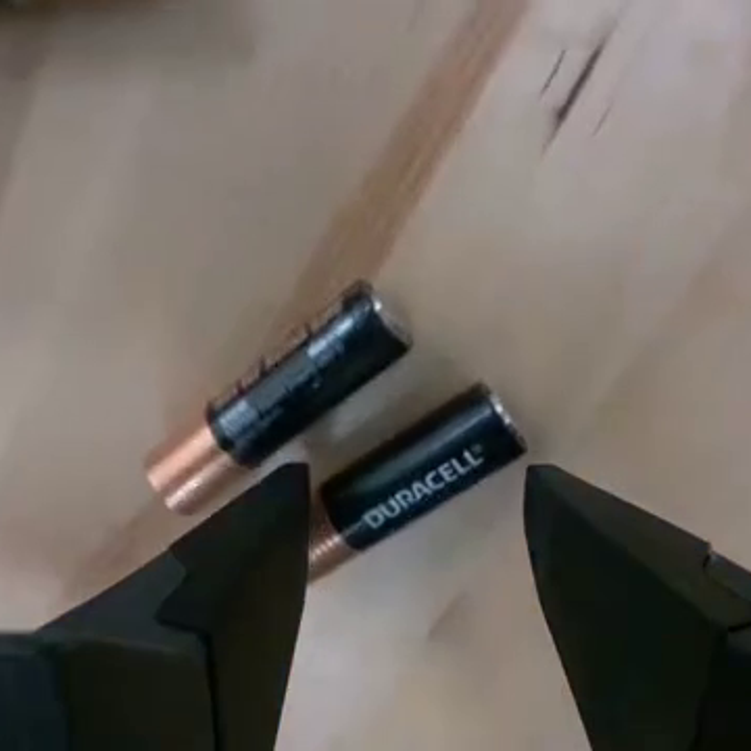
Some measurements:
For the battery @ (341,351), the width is 0.5 inches.
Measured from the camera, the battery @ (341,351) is 4.0 inches away.
